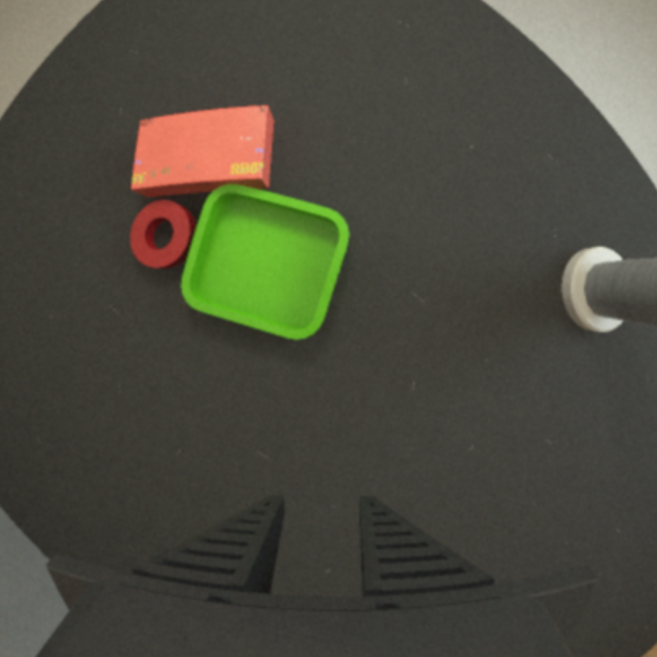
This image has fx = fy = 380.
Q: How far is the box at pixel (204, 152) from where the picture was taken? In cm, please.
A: 31.0 cm
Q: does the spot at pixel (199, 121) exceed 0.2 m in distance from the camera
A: Yep
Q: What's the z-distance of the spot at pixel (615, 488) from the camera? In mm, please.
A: 364 mm
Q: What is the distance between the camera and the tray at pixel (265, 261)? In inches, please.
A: 13.8 in
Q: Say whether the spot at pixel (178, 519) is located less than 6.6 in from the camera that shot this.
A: Nope
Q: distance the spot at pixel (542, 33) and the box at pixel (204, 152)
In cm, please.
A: 141.6 cm
